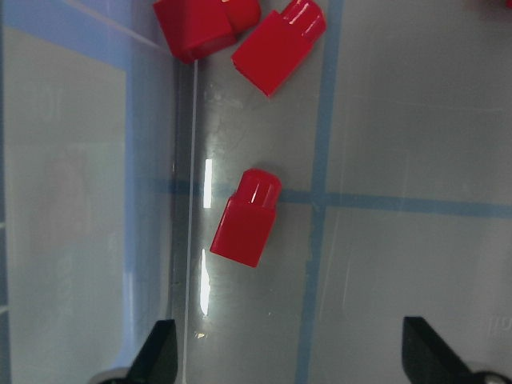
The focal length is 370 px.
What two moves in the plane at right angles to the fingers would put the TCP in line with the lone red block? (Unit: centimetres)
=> Shift 2.0 cm left and 3.5 cm up.
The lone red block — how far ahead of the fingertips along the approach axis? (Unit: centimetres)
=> 6.9 cm in the pointing direction.
